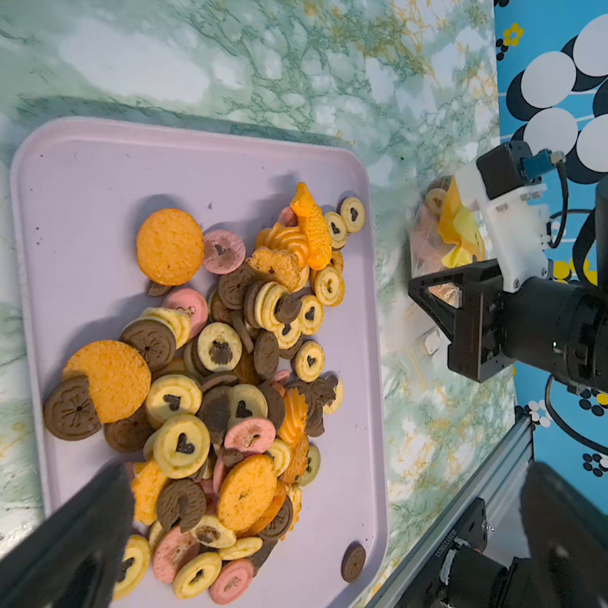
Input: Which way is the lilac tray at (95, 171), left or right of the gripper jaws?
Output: Left.
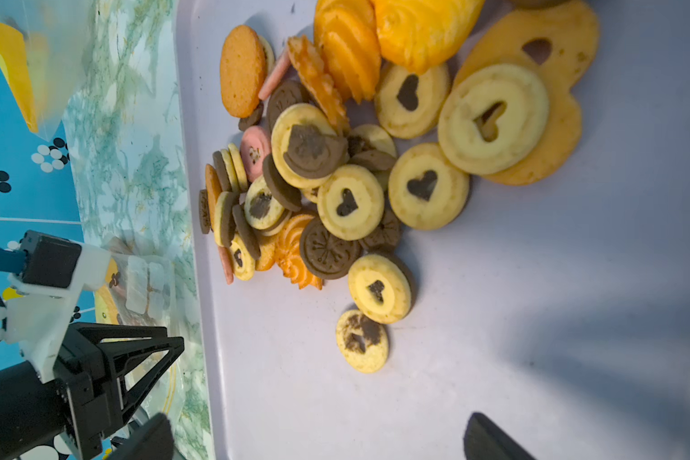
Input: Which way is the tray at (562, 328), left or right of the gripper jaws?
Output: Right.
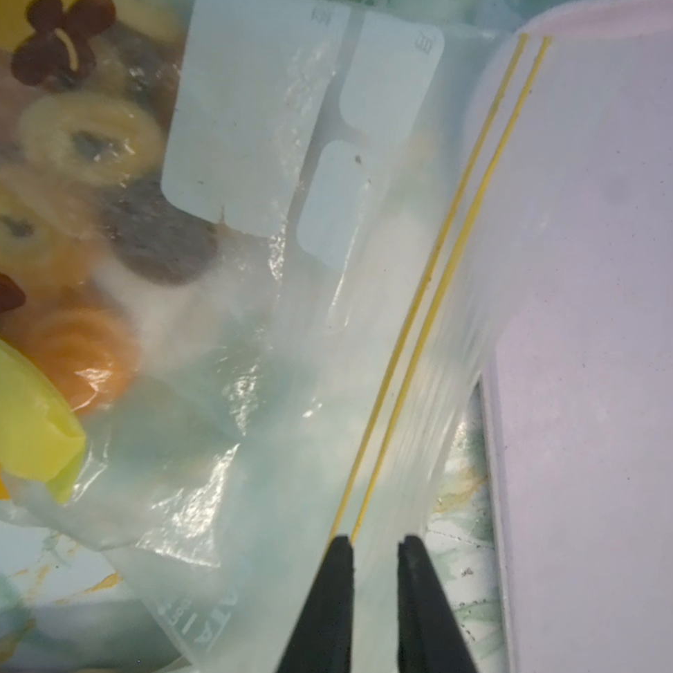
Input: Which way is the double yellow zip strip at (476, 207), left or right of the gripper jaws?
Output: Right.
